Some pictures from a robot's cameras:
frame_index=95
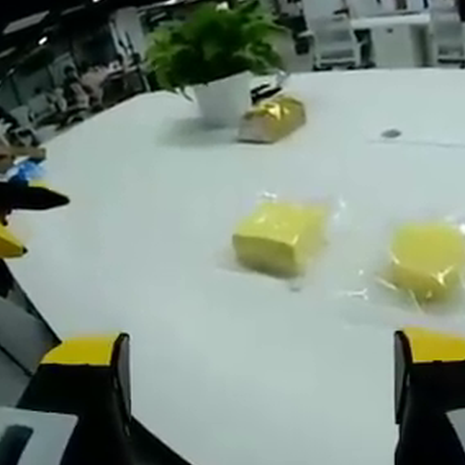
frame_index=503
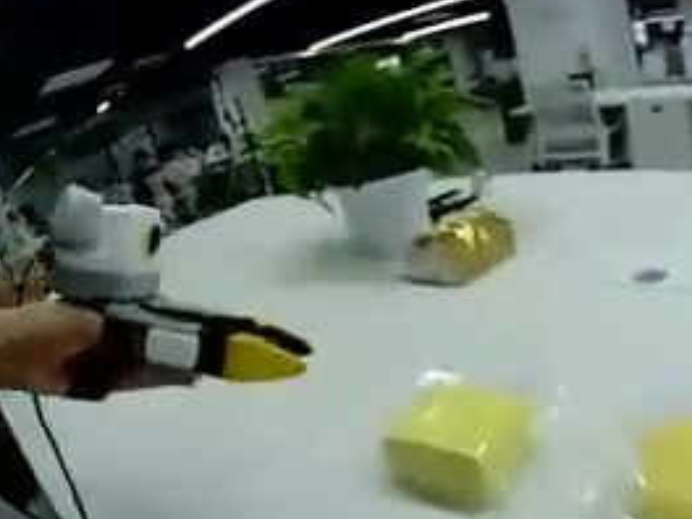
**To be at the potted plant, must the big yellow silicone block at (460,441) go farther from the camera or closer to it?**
Farther.

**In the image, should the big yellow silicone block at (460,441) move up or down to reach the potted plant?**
Up.

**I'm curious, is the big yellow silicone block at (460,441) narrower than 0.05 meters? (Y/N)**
N.

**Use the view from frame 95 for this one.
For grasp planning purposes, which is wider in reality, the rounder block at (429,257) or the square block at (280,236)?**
The square block.

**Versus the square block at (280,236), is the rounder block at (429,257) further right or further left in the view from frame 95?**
Right.

